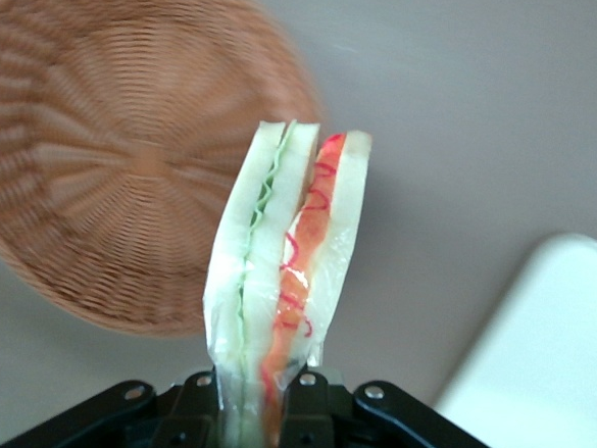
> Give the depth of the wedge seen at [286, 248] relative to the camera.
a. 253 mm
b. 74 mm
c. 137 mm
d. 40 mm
c.
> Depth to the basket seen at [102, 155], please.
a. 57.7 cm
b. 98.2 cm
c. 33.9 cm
c.
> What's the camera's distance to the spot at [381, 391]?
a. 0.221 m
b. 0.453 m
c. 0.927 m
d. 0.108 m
d.
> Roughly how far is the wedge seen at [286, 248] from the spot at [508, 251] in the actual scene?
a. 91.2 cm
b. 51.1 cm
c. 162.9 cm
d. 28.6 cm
d.
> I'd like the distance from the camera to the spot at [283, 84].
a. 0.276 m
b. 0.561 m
a.
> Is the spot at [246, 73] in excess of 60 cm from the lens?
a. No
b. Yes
a.
